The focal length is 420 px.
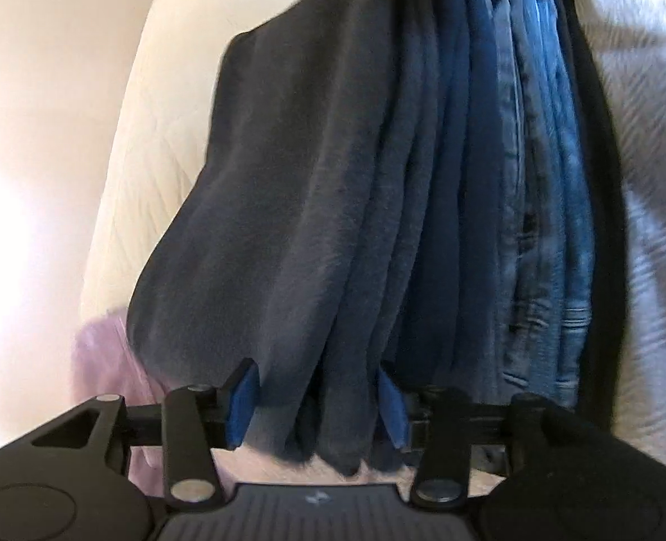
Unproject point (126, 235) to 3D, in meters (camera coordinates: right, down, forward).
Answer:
(-0.288, -0.050, 0.534)

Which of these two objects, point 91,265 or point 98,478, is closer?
point 98,478

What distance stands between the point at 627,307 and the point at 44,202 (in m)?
0.738

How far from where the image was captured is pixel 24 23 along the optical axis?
40.3cm

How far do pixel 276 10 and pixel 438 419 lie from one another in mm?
511

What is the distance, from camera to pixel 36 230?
0.567 meters

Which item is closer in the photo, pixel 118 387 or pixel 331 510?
pixel 331 510

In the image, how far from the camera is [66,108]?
1.667 feet

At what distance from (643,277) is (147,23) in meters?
0.605

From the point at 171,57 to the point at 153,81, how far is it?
0.040 m

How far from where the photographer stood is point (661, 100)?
6.14 inches

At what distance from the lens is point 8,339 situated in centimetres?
61.2

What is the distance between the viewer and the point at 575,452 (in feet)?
0.218

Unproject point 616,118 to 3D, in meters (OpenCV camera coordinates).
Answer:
(0.161, -0.087, 0.186)

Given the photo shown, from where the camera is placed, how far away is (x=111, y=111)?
0.545 meters

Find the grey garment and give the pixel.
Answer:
(291, 180)

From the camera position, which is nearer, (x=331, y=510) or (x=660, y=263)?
(x=331, y=510)

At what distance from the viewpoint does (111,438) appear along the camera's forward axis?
0.072 meters
